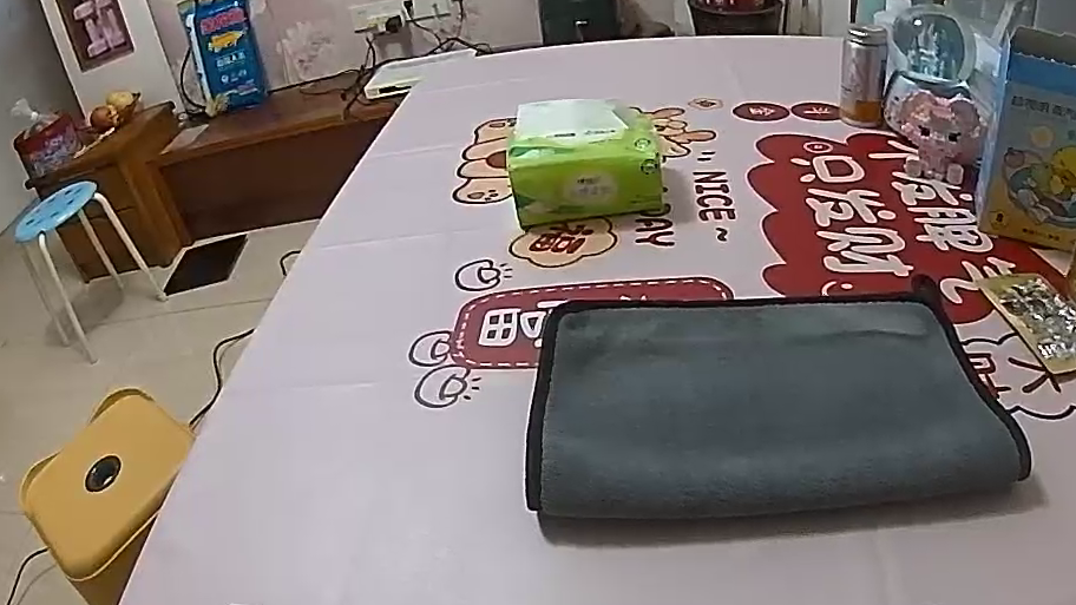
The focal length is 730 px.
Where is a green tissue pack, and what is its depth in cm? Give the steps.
Position in the image: (581, 165)
Opposite edges: (506, 169), (660, 150)
Span in the image = √((660 − 506)² + (169 − 150)²) = 155 px
True span ≈ 13.6 cm
Distance from the camera = focal length × true span / span in the image = 730 × 13.6 / 155 = 64.1 cm
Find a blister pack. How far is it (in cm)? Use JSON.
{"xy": [1052, 320], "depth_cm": 48.0}
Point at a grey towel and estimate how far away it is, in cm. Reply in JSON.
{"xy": [774, 406], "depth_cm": 44.3}
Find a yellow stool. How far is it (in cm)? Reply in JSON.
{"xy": [105, 482], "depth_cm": 91.1}
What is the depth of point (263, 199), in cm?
223.0
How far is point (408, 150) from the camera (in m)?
0.811
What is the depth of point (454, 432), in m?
0.480
